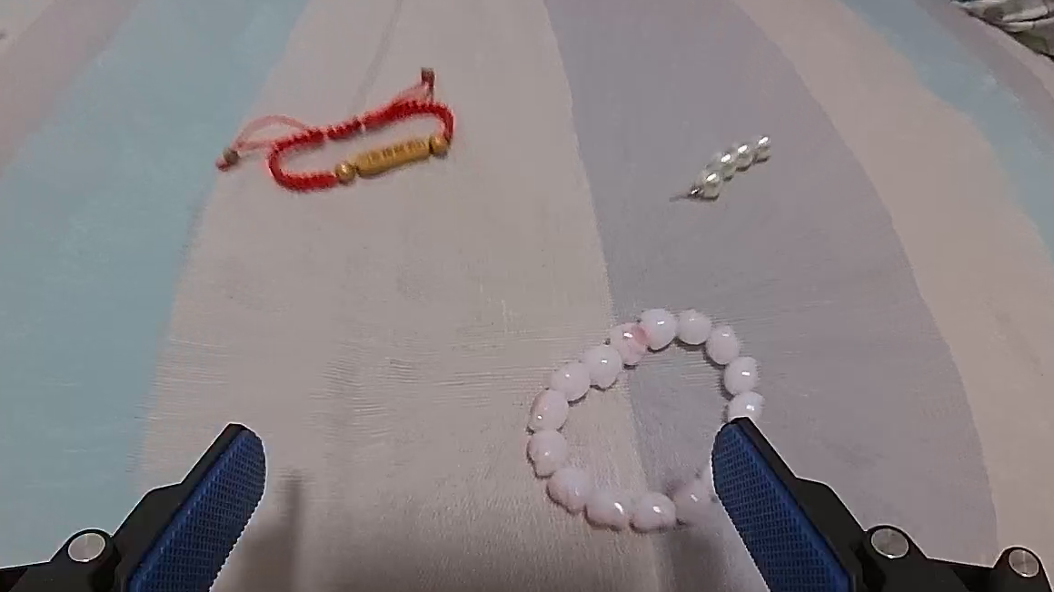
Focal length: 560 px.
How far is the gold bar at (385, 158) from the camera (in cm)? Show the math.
True size ≈ 3.0 cm
Opposite edges: (355, 168), (429, 144)
Size in pixels = √((429 − 355)² + (168 − 144)²) = 78 px
Distance = focal length × true size / size in pixels = 560 × 3.0 / 78 = 21.5 cm
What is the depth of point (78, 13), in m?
0.33
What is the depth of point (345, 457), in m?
0.15
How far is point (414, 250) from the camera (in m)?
0.19
